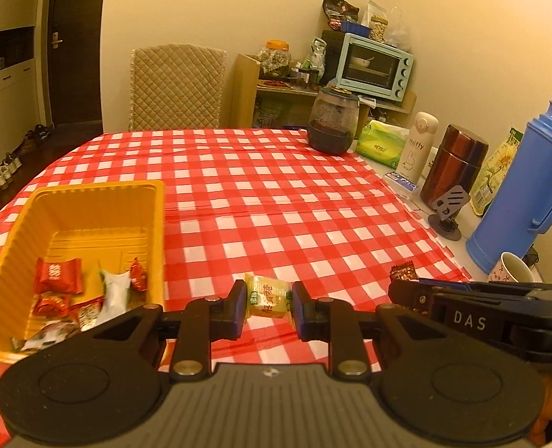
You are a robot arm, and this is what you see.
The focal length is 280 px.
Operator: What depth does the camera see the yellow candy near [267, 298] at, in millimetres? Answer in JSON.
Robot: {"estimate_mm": 139}
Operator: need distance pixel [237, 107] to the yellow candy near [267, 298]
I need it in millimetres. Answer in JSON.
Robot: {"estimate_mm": 1361}
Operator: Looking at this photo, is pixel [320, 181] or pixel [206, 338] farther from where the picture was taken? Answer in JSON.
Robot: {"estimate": "pixel [320, 181]"}
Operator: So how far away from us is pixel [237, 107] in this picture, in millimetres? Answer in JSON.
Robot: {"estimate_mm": 1332}
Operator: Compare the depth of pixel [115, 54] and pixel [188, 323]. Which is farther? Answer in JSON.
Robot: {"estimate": "pixel [115, 54]"}
